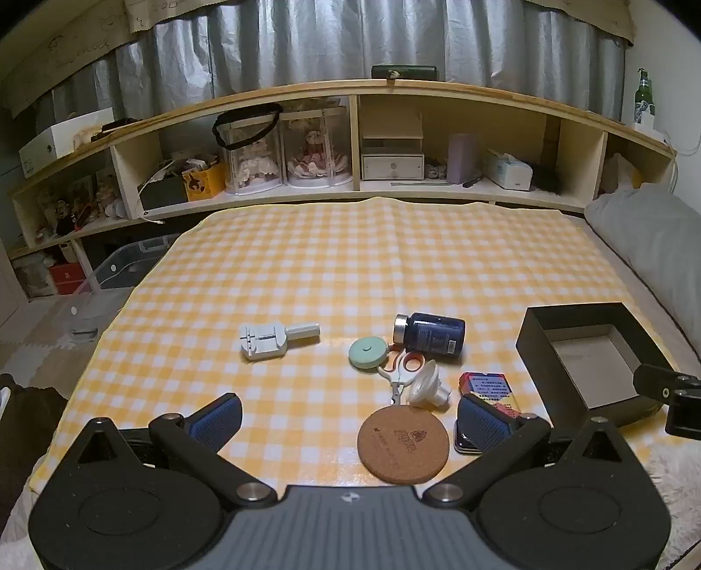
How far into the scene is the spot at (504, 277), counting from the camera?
54.3cm
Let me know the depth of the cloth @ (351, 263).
57.9cm
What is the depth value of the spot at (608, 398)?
32.9cm
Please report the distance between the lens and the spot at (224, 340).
44.8cm
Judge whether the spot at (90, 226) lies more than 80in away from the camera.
no
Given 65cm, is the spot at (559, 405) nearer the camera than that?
yes
